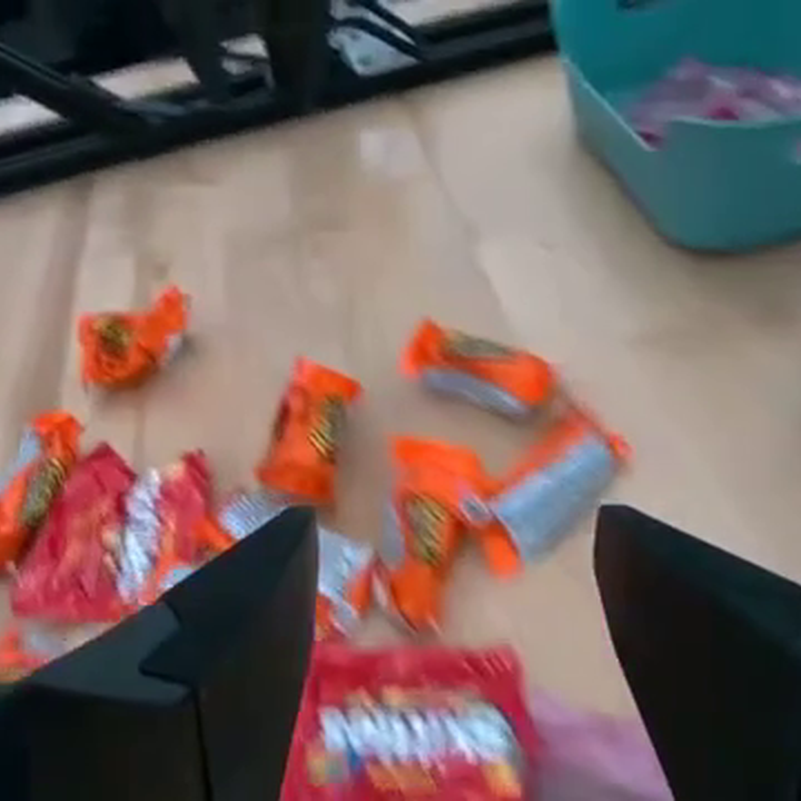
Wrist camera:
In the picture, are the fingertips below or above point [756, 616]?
In the picture, the fingertips are above point [756, 616].
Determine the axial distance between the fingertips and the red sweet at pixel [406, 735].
That'd be 7.8 cm.
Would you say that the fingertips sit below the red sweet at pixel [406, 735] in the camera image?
No.
